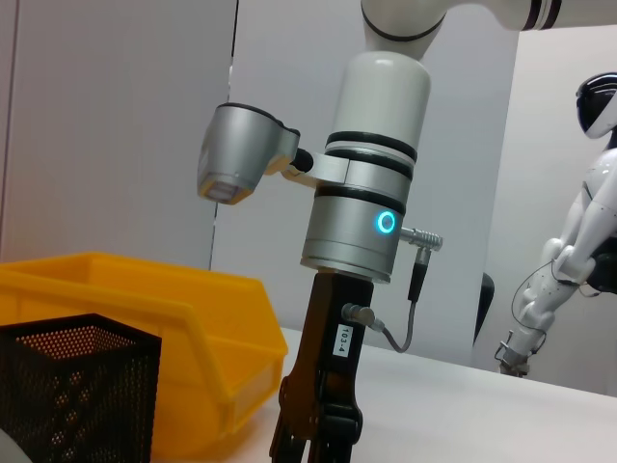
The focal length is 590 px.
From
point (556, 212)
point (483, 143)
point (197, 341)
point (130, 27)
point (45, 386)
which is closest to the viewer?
point (45, 386)

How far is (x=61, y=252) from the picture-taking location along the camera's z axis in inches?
23.60

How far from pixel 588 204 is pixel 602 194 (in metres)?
0.177

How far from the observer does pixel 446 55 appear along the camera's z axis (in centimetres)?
81.7

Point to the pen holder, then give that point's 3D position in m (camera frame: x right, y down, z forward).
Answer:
(78, 395), at (-0.123, 0.089, 0.327)

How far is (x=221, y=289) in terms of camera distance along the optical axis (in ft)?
1.805

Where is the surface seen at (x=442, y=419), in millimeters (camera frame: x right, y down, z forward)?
(140, 184, 586)

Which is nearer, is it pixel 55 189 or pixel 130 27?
pixel 55 189

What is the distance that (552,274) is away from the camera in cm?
183.2

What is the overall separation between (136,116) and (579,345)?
91.76 inches

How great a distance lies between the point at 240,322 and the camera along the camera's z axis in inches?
21.55

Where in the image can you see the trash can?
(146, 328)

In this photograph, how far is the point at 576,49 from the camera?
7.815 feet

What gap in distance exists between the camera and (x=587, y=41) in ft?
7.780

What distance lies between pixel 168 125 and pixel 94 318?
0.398 meters

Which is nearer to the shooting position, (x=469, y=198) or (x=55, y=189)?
(x=55, y=189)

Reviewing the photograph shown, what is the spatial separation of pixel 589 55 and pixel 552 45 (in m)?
0.145

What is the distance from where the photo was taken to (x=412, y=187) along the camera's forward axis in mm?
835

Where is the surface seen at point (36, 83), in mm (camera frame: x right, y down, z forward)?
(-241, -137, 538)
